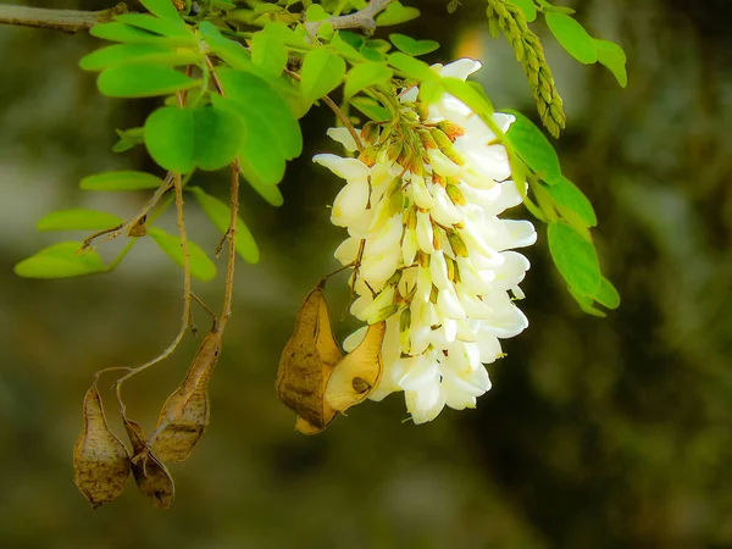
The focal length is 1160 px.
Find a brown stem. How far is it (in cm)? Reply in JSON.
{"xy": [231, 228], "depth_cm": 39.8}
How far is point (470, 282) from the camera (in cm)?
38.0
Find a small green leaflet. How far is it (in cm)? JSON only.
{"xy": [138, 56], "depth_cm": 33.7}
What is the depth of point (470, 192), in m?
0.38
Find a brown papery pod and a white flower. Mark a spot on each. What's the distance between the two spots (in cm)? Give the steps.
Brown papery pod: at (309, 365), depth ≈ 40.6 cm
White flower: at (433, 249), depth ≈ 37.3 cm
Difference across the image ≈ 5.8 cm
Depth difference = 40.6 - 37.3 = 3.3 cm
Distance = √(difference across the image² + depth difference²) = √(5.8² + 3.3²) = 6.7 cm
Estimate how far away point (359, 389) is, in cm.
39.6
